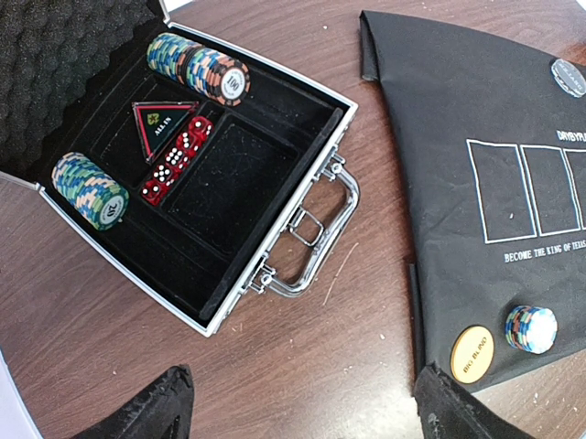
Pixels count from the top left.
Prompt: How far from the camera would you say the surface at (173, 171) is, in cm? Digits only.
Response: 22.6

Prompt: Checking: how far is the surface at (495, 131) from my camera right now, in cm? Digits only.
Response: 25.6

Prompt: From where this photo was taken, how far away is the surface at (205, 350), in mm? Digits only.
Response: 222

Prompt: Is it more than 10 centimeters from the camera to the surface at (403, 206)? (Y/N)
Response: Y

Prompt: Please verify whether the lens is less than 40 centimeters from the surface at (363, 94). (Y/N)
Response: Y

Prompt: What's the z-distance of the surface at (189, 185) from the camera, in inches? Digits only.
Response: 9.3

